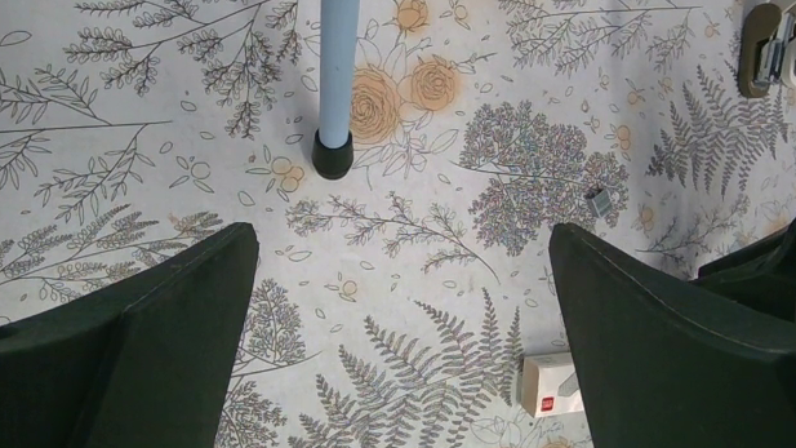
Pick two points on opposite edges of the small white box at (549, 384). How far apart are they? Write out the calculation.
Actual span ≈ 3.5 cm
Edges: (547, 355), (553, 414)
Span in pixels = √((553 − 547)² + (414 − 355)²) = 59 px
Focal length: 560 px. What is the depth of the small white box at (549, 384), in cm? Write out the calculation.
Depth = focal length × actual span / span in pixels = 560 × 3.5 / 59 = 33.2 cm
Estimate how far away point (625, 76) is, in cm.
35.9
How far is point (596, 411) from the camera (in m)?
0.114
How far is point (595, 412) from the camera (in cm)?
11.5
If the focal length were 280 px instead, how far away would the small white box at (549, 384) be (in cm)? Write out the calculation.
Depth = focal length × actual span / span in pixels = 280 × 3.5 / 59 = 16.6 cm
